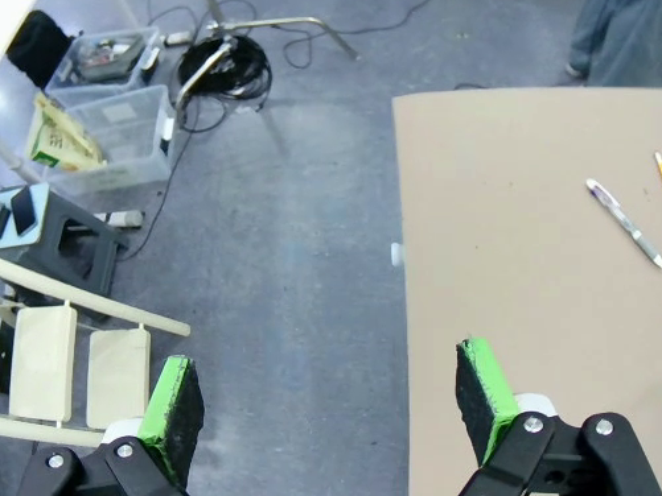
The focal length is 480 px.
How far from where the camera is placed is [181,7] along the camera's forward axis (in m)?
2.175

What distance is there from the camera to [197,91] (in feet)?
6.029

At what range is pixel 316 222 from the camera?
5.174 feet

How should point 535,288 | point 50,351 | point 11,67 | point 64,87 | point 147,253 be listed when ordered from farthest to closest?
point 11,67 → point 64,87 → point 147,253 → point 50,351 → point 535,288

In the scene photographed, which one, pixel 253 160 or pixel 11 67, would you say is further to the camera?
pixel 11 67

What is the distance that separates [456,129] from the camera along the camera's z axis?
587 millimetres

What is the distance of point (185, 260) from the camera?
161.5cm

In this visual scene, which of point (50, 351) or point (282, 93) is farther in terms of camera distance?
point (282, 93)

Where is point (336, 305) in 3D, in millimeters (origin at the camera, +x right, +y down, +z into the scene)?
(17, 176, 1464)

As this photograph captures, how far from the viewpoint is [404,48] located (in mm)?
1804

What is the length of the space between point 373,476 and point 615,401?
969mm

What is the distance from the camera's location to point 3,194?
1233mm

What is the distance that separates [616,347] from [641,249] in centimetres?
12.4

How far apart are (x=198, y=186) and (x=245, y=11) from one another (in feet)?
3.158

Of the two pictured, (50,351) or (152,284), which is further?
(152,284)

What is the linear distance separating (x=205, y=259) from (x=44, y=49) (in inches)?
52.65

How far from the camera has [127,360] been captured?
4.286 ft

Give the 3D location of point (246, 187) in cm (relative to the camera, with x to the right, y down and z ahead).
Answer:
(-30.0, -21.3, 167.6)

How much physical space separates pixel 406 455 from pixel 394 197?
81.6 centimetres

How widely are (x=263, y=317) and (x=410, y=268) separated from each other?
102.4 cm

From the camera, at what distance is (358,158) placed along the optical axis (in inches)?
64.64

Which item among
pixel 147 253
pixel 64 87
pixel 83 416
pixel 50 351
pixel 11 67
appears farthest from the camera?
pixel 11 67

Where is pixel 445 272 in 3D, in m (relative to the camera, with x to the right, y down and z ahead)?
(0.127, 0.027, 0.519)
